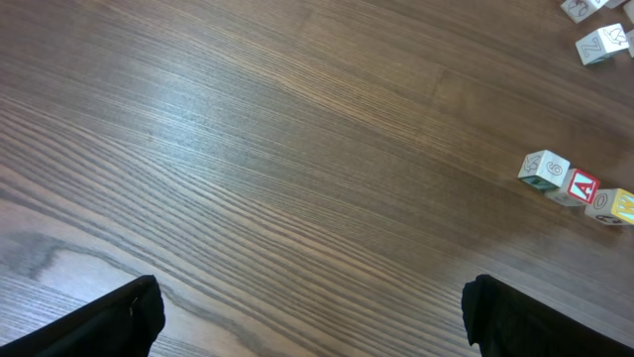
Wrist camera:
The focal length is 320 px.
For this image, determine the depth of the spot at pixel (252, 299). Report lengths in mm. 315
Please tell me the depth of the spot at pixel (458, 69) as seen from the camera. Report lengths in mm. 367
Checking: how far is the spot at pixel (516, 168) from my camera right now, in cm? 35.6
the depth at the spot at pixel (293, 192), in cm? 33.2
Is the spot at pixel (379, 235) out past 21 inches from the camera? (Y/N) N
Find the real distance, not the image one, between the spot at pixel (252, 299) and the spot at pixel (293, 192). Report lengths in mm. 113
